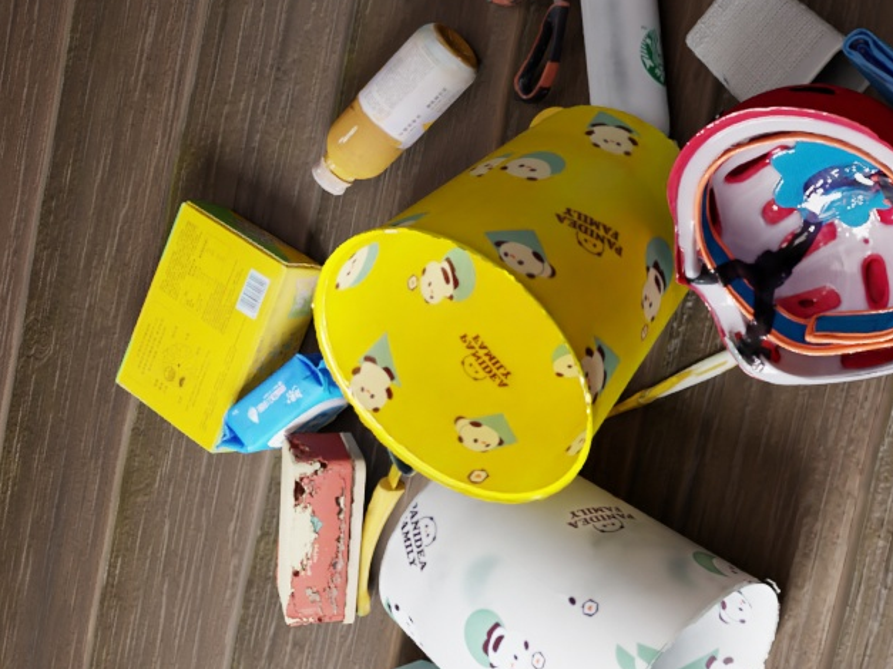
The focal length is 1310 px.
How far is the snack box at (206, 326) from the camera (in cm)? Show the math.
Edges: (255, 225), (178, 431)
Real size ≈ 22.1 cm
Size in the image = √((255 − 178)² + (431 − 225)²) = 220 px
Depth = focal length × real size / size in the image = 1310 × 22.1 / 220 = 131.6 cm
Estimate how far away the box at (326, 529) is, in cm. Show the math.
Edges: (326, 432), (316, 624)
Real size ≈ 17.8 cm
Size in the image = √((326 − 316)² + (624 − 432)²) = 192 px
Depth = focal length × real size / size in the image = 1310 × 17.8 / 192 = 121.4 cm
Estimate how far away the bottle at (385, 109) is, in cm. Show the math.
Edges: (463, 37), (321, 188)
Real size ≈ 19.3 cm
Size in the image = √((463 − 321)² + (188 − 37)²) = 207 px
Depth = focal length × real size / size in the image = 1310 × 19.3 / 207 = 122.1 cm
